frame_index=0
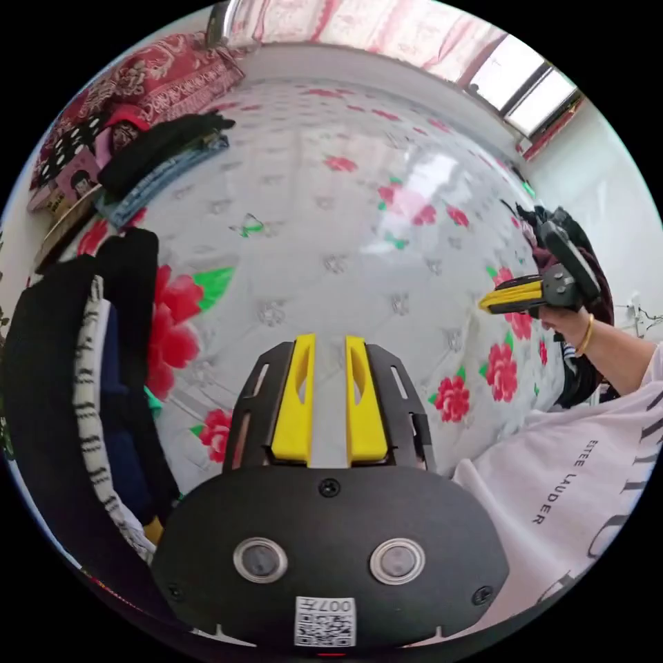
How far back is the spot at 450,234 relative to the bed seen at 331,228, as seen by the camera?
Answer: 58 millimeters
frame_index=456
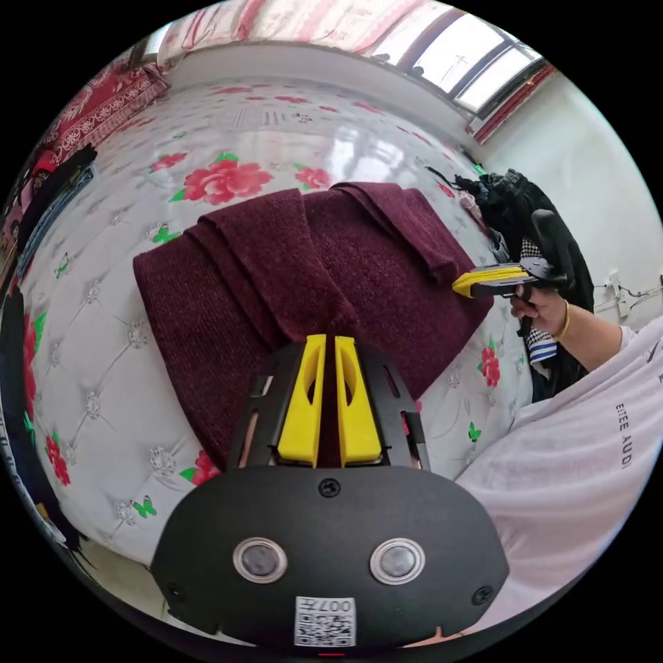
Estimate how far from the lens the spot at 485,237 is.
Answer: 407 millimeters
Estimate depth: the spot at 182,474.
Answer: 113 millimeters
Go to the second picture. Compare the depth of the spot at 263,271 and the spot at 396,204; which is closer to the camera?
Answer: The spot at 263,271
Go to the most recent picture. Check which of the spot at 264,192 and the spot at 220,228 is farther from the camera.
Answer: The spot at 264,192
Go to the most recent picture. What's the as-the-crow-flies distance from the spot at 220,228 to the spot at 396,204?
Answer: 231 millimeters
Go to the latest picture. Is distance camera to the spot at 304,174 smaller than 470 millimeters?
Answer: Yes
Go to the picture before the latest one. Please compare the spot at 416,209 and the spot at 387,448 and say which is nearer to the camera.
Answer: The spot at 387,448
